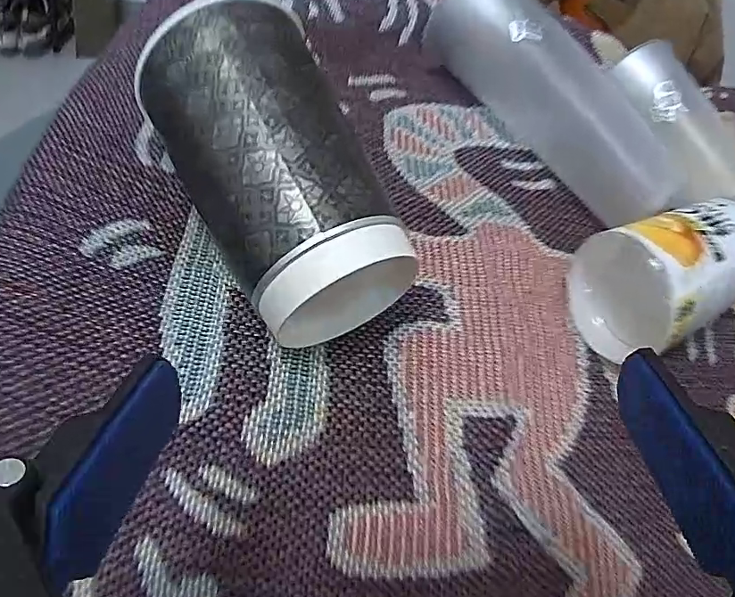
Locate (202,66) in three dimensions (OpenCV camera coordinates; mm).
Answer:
(-67, -89, 195)

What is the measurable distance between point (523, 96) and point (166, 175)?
209 millimetres

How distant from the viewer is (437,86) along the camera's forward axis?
35.2 cm

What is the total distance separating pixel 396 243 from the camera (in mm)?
184

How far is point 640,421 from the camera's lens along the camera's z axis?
10.1 centimetres

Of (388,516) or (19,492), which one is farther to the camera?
(388,516)

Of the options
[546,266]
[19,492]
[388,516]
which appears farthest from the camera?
[546,266]

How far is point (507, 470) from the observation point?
0.204 meters

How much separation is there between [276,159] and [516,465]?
0.147 meters

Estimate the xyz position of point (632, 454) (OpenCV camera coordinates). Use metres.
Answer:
(0.116, 0.074, 0.219)

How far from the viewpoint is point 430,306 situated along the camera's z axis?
9.65 inches

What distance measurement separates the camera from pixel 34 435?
0.160 m

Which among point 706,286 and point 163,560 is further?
point 706,286

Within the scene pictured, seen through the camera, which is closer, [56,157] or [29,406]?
[29,406]

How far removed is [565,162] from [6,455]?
0.319m

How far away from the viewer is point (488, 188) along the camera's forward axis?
30.2cm

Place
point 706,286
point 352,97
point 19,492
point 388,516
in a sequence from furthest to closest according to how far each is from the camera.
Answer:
point 352,97 → point 706,286 → point 388,516 → point 19,492

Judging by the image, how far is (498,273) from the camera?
0.867 feet

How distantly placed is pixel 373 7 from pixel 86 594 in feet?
1.261

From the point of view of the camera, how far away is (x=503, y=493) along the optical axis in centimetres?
19.9

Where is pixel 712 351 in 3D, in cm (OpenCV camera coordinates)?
(19.1, 3.7, 26.5)

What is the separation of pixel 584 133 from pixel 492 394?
0.167m

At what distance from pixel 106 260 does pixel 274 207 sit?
8.2 cm
